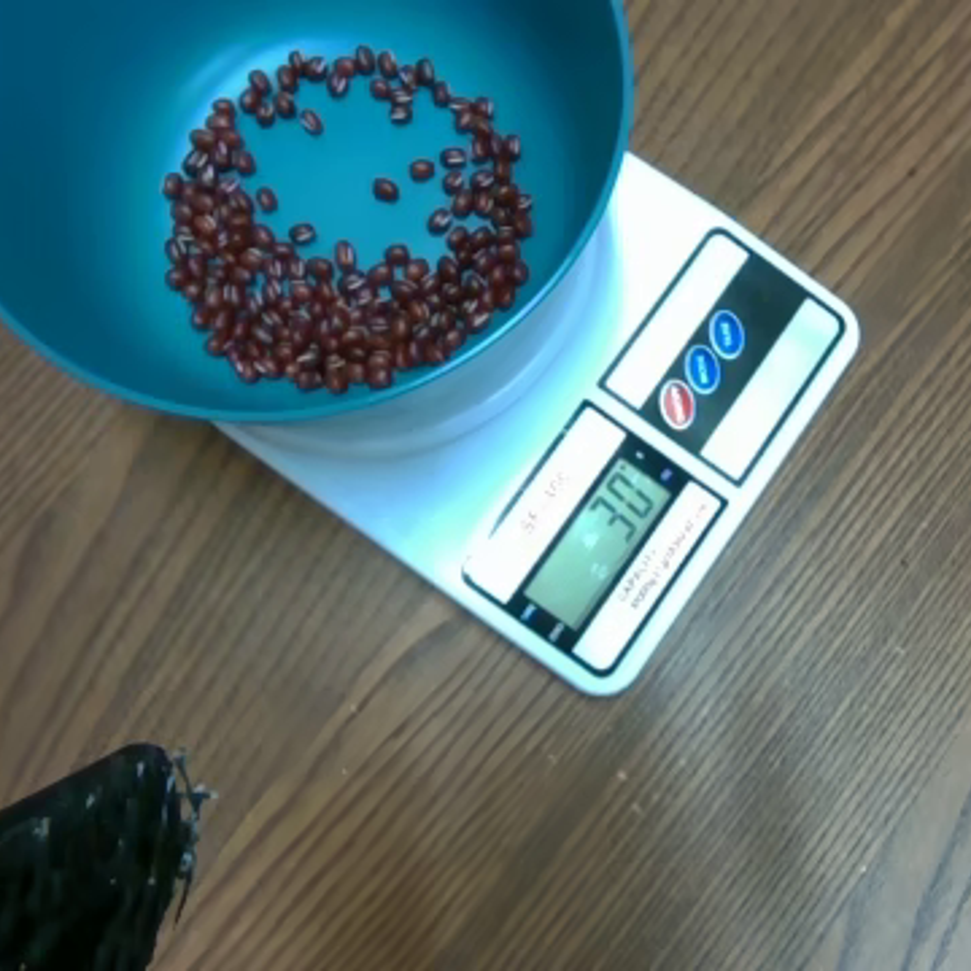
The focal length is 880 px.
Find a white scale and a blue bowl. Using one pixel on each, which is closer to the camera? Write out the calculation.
White scale: at (556, 476), depth ≈ 27.1 cm
Blue bowl: at (71, 90), depth ≈ 23.8 cm
Depths: 23.8 < 27.1
Answer: blue bowl
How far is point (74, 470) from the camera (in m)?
0.290
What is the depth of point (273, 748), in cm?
27.5
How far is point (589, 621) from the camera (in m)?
0.267
